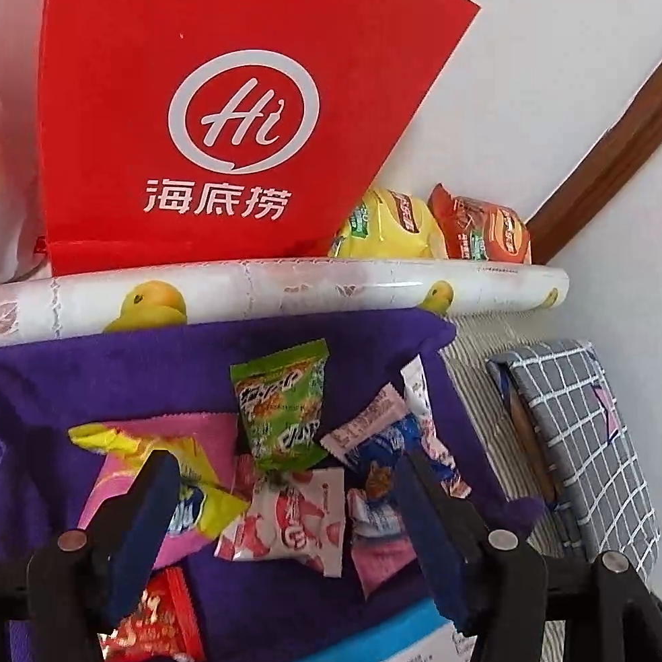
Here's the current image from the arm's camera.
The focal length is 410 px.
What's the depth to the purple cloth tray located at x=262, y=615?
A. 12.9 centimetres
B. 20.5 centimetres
B
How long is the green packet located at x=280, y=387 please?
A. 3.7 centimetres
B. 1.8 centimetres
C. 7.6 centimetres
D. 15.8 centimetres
C
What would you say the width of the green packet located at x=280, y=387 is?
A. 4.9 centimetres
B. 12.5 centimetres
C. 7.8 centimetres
A
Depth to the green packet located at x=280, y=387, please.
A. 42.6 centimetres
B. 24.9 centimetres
B
